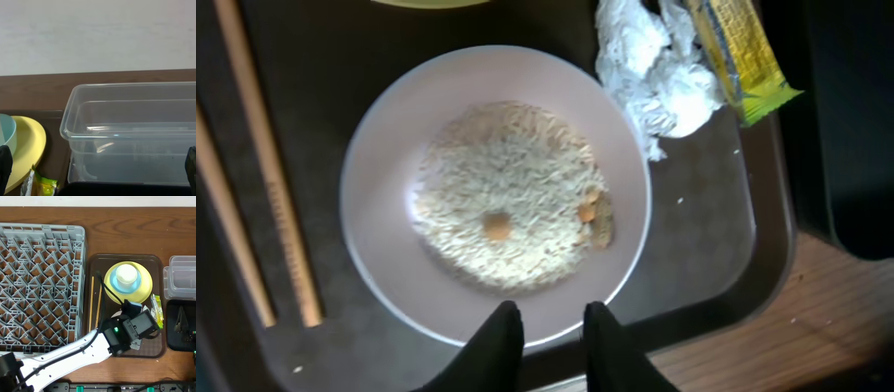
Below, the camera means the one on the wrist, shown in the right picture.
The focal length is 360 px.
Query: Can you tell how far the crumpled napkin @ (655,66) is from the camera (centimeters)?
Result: Somewhere near 16 centimeters.
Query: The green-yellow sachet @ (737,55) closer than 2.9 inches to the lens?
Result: Nope.
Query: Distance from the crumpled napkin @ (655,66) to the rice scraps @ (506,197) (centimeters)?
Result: 9 centimeters
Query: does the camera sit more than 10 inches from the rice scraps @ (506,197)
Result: Nope.
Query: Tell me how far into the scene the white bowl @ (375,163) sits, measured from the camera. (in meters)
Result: Roughly 0.14 meters from the viewpoint.
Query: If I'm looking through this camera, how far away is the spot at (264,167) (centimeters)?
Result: Estimated at 16 centimeters.
